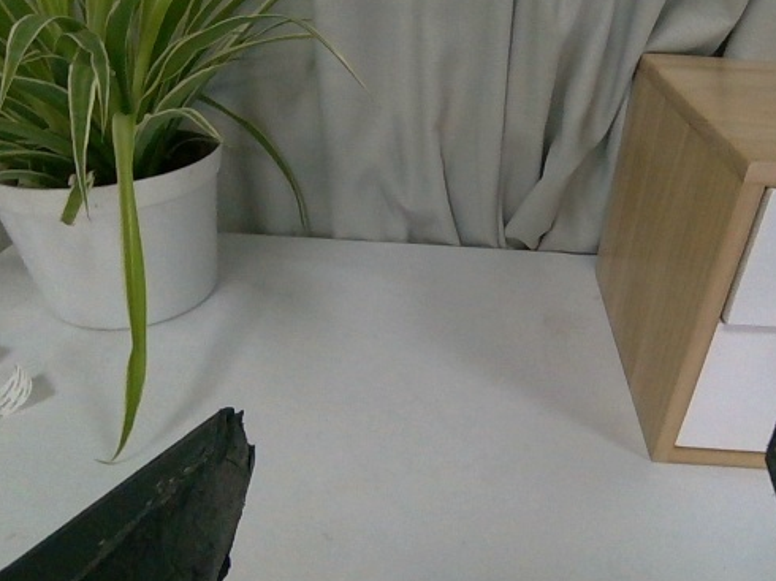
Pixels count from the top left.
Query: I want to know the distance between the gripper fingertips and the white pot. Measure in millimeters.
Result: 429 mm.
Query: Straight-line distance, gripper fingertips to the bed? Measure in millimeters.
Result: I don't see any bed in this image.
